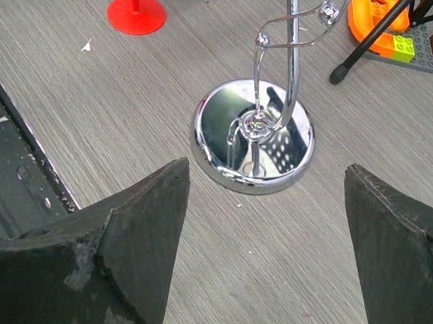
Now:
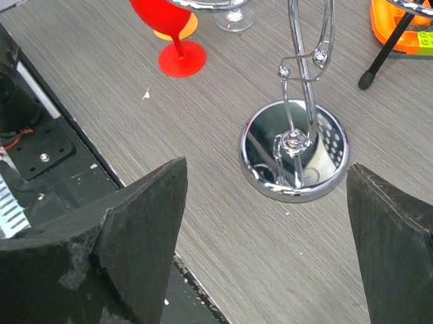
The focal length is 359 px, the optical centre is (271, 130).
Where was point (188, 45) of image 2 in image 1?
[146, 1]
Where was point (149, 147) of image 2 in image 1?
[81, 107]
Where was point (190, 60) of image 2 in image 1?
[147, 18]
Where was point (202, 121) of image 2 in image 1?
[151, 88]
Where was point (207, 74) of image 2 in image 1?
[164, 37]
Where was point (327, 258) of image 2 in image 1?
[279, 260]
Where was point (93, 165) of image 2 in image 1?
[2, 118]
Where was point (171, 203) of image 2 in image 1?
on the gripper
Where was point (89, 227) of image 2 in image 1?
on the gripper
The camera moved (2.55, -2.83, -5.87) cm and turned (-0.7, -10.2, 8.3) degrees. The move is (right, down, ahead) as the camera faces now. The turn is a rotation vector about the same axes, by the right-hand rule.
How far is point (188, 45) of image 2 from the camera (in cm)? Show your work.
Match in image 1: (146, 1)
Lens distortion: small
Without the rotation = (146, 1) rotated by (0.7, 10.2, -8.3) degrees = (197, 16)
Parallax in y = 16 - 45 = -29 px
Pixels from centre = 16 - 130 = -114 px
Depth = (focal length × move down - pixels from centre × move ahead) / parallax = (359 × (-2.83) - (-114) × (-5.87)) / (-29) = (-1015.97 - 669.18) / (-29) = -1685.15 / (-29) = 58.1 cm
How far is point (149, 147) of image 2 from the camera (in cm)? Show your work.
Match in image 1: (81, 107)
Lens distortion: small
Without the rotation = (81, 107) rotated by (0.7, 10.2, -8.3) degrees = (155, 126)
Parallax in y = 126 - 147 = -21 px
Pixels from centre = 126 - 130 = -4 px
Depth = (focal length × move down - pixels from centre × move ahead) / parallax = (359 × (-2.83) - (-4) × (-5.87)) / (-21) = (-1015.97 - 23.48) / (-21) = -1039.45 / (-21) = 49.5 cm
